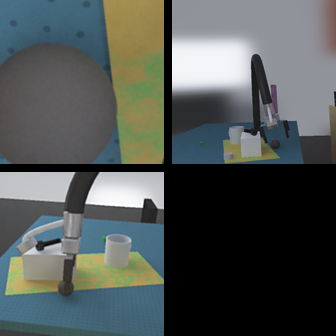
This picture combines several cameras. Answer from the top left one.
Prompt: Which is farther out, the ball at (50, 109) or the spot at pixel (85, 29)?
Response: the spot at pixel (85, 29)

Prompt: Quick one: depth of the spot at pixel (74, 45)? Roughly is fine.
Response: approx. 0.15 metres

Prompt: Of the spot at pixel (30, 101) and the spot at pixel (144, 34), which lies nearer to the camera?
Response: the spot at pixel (30, 101)

Prompt: The spot at pixel (108, 20) — depth? Roughly is fine.
Response: approx. 0.14 metres

Prompt: How far apart, point to point, are the spot at pixel (74, 45) and the ball at (50, 109)? Roughly is fine.
Response: approx. 0.04 metres

Prompt: What's the straight distance from the spot at pixel (108, 20) over to the spot at pixel (30, 101)? Roughly is fine.
Response: approx. 0.04 metres

